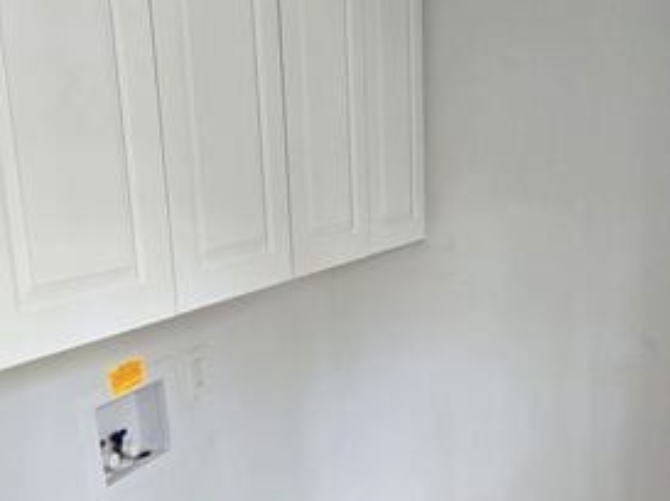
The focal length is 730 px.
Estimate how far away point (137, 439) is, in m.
1.57
